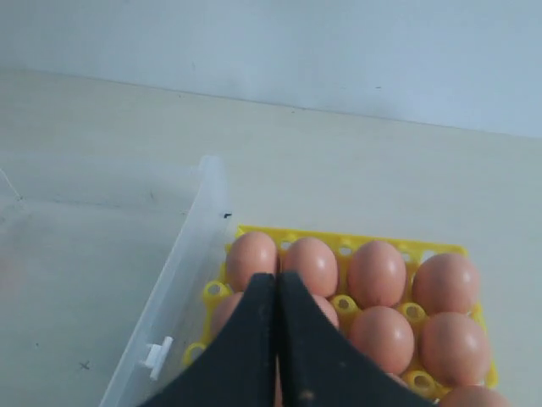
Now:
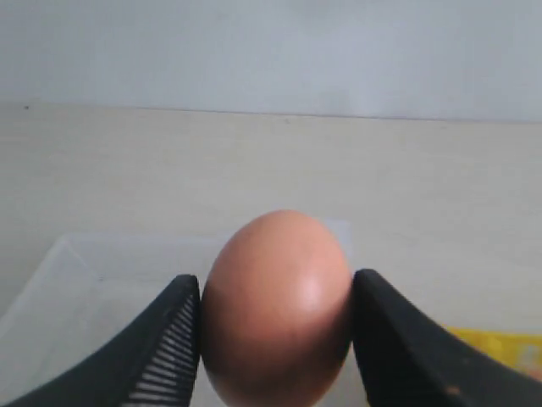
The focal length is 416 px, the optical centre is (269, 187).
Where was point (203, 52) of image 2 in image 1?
[114, 29]
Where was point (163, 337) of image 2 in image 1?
on the gripper
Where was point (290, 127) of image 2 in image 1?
[182, 101]
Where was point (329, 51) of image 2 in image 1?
[214, 42]
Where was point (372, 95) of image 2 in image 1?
[247, 82]
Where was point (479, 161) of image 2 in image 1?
[314, 136]
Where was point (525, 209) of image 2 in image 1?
[334, 167]
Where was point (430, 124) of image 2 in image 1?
[287, 109]
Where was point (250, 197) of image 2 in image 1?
[140, 148]
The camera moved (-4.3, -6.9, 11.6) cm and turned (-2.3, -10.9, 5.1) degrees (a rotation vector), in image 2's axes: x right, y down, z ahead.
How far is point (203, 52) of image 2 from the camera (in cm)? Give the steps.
Match in image 1: (114, 29)
Lens distortion: small
With the camera's turn undone = (114, 29) rotated by (2.3, 10.9, -5.1) degrees = (184, 29)
Disparity in y = 29 - 52 = -23 px
Pixels from centre = 29 - 187 = -158 px
Depth = (focal length * move down - pixels from centre * move ahead) / disparity = (416 * (-6.9) - (-158) * 11.6) / (-23) = (-2870.4 - (-1832.8)) / (-23) = -1037.6 / (-23) = 45.1 cm
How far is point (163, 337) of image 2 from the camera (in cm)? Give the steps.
Match in image 1: it moves with the camera, so can't triangulate
Depth: about 8.5 cm
